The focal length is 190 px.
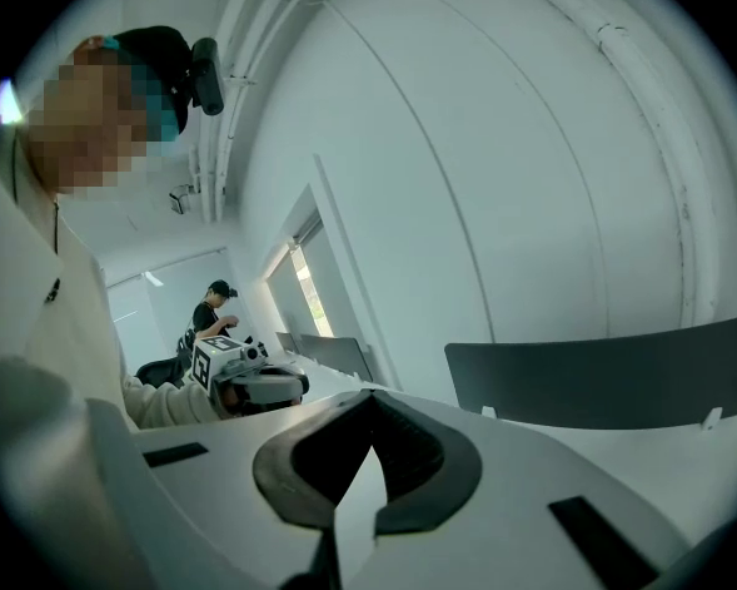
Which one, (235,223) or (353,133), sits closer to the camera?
(353,133)

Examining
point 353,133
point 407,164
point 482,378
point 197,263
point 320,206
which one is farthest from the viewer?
point 197,263

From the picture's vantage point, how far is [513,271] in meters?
0.395

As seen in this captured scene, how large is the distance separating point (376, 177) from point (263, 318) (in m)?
2.470

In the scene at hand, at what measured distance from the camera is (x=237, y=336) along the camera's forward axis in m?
2.175

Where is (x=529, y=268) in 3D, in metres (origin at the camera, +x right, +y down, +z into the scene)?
(0.383, -0.063, 0.366)

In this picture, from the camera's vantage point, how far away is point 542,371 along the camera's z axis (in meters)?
0.296

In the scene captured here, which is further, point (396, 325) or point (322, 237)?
point (322, 237)

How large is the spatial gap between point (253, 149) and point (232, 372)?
198.9 centimetres

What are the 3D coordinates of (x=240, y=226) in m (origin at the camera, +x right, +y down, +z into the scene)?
(-1.839, -0.991, 2.353)

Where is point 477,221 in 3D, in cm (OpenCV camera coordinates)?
(27.5, -18.8, 42.2)

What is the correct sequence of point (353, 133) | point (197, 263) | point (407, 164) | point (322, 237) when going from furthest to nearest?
point (197, 263)
point (322, 237)
point (353, 133)
point (407, 164)

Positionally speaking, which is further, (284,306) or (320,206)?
(284,306)

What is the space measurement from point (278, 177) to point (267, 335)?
6.715ft

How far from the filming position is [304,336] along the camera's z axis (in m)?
1.339

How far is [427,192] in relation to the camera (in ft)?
1.601

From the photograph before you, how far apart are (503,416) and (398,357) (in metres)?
0.476

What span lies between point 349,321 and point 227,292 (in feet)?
3.646

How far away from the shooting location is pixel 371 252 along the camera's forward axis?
2.372ft

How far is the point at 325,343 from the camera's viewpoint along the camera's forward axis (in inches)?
42.27

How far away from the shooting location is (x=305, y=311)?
172.0 cm

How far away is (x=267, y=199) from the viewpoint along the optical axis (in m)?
1.320

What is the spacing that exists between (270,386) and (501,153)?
62.6 cm
